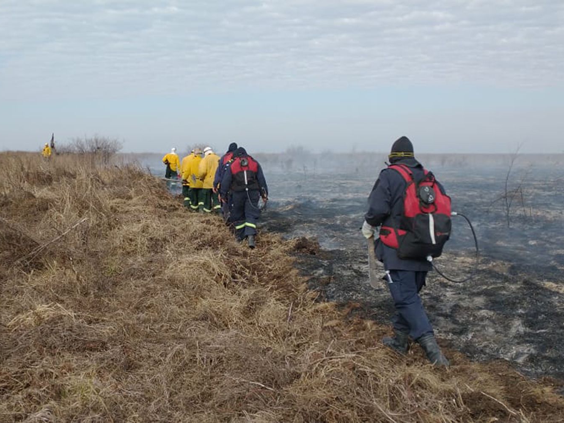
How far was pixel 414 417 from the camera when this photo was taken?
9.25 feet

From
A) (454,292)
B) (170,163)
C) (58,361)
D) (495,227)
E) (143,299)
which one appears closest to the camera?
(58,361)

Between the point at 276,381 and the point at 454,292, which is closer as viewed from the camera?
the point at 276,381

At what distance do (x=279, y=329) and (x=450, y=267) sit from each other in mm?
3353

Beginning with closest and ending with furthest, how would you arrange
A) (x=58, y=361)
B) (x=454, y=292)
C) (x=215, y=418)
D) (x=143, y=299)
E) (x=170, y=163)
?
1. (x=215, y=418)
2. (x=58, y=361)
3. (x=143, y=299)
4. (x=454, y=292)
5. (x=170, y=163)

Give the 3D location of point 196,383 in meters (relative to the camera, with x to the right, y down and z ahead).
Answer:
(-0.56, 1.13, 3.28)

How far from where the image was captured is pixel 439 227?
147 inches

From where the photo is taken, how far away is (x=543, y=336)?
14.5 feet

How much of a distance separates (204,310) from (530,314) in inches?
123

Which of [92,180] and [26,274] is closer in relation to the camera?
[26,274]

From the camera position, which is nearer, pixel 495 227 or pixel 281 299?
pixel 281 299

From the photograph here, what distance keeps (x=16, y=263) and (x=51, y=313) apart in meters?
1.61

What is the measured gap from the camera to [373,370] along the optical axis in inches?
128

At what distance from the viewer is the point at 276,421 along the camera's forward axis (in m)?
2.79

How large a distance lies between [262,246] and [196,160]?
3.39 m

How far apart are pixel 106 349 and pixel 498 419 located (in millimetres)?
2738

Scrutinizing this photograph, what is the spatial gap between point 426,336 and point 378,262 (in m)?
3.71

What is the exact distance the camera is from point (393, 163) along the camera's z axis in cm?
407

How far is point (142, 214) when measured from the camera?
8.62 meters

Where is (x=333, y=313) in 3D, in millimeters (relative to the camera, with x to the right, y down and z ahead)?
(514, 1028, 5074)

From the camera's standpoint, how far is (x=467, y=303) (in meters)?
5.33

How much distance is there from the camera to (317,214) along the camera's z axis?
38.8 feet

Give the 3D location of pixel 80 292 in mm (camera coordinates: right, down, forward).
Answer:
(-2012, 804, 4975)
